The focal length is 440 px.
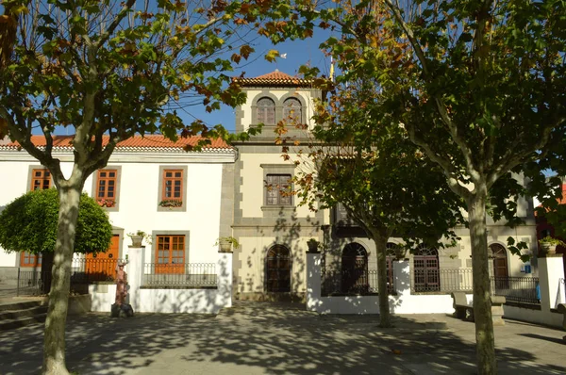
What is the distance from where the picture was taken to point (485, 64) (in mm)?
5953

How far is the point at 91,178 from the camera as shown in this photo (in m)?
19.7

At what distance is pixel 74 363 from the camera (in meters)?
7.58

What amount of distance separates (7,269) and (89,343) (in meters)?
11.8

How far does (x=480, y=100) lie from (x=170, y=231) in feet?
51.7

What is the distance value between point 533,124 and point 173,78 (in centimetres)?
556

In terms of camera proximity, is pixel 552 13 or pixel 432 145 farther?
pixel 432 145

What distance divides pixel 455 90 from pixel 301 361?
5310 mm

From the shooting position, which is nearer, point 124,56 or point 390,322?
point 124,56

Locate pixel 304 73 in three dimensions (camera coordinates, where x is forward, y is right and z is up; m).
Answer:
(7.11, 0.34, 1.85)

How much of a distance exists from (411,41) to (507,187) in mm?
3159

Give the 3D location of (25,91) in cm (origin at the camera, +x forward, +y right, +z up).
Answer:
(699, -407, 152)

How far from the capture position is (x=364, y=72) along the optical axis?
690 centimetres

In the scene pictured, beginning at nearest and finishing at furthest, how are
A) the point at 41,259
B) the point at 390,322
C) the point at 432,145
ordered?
the point at 432,145 → the point at 390,322 → the point at 41,259

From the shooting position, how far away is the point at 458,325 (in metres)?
13.0

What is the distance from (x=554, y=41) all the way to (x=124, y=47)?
656 cm

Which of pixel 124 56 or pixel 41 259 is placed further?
pixel 41 259

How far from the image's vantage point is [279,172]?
19.8 metres

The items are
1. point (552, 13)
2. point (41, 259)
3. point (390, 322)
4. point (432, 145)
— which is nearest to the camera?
point (552, 13)

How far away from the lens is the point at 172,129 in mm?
6953

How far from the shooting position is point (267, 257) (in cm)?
1917

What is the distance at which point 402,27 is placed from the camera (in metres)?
6.54

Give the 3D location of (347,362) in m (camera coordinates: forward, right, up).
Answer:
(7.98, 1.17, -3.17)
